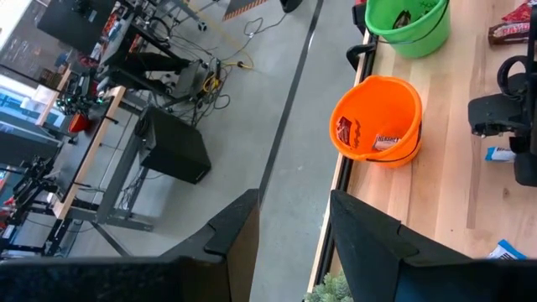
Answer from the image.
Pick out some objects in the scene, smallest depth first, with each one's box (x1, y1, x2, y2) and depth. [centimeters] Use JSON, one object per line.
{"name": "brown candy bar", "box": [488, 22, 529, 45], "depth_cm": 50.2}
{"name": "green bucket", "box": [365, 0, 450, 58], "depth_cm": 52.3}
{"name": "brown candy bar", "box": [336, 117, 352, 146], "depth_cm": 56.7}
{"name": "orange bucket", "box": [330, 76, 422, 168], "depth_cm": 59.1}
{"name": "black computer tower", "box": [134, 107, 211, 184], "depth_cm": 225.7}
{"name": "black monitor", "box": [37, 0, 116, 55], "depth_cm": 258.0}

